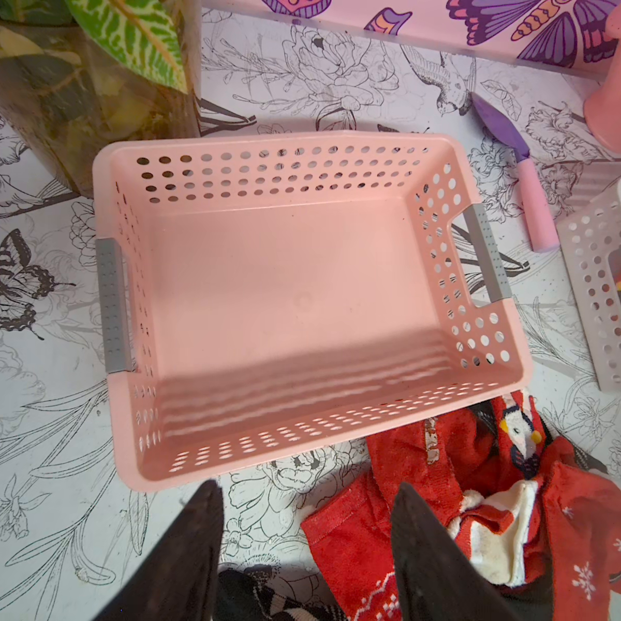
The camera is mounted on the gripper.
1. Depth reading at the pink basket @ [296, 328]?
0.314 m
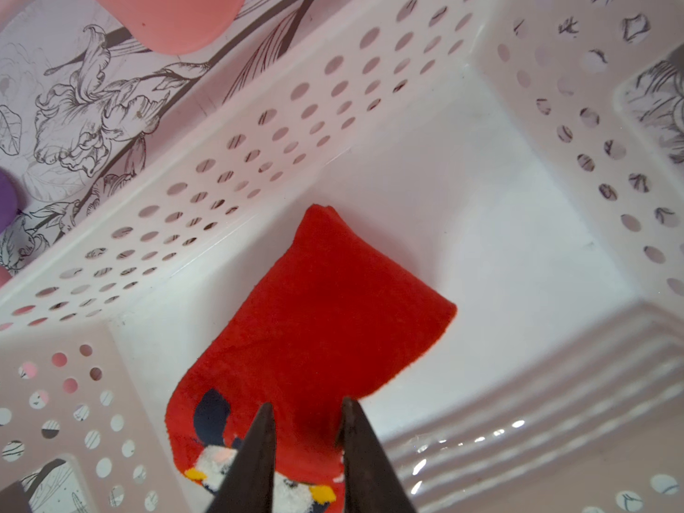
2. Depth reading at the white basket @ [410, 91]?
0.164 m
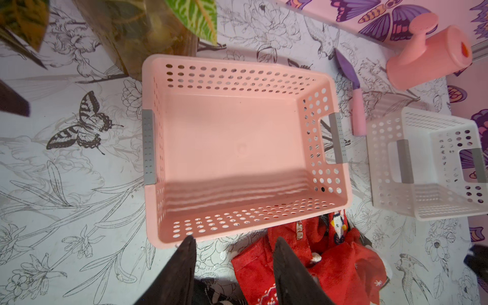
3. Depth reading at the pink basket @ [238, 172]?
0.302 m
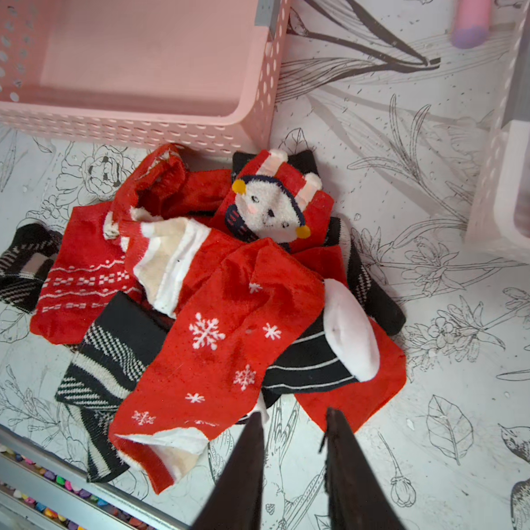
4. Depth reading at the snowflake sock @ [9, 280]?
0.255 m
